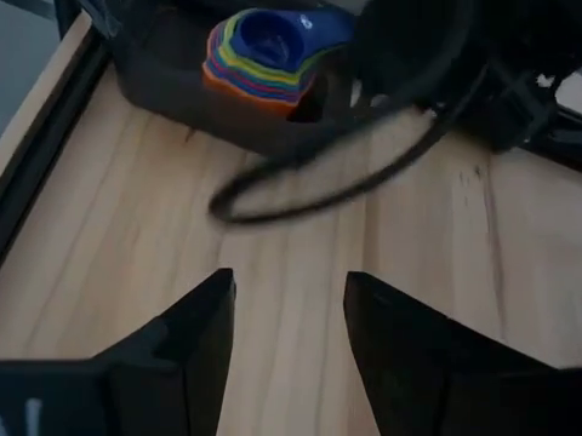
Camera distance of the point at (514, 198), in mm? 439 mm
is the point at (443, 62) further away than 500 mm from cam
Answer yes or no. no
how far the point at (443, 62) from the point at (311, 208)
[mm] 159 mm
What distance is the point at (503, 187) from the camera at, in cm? 44.0 cm
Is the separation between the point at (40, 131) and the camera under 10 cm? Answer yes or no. no
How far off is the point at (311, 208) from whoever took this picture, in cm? 33.6 cm
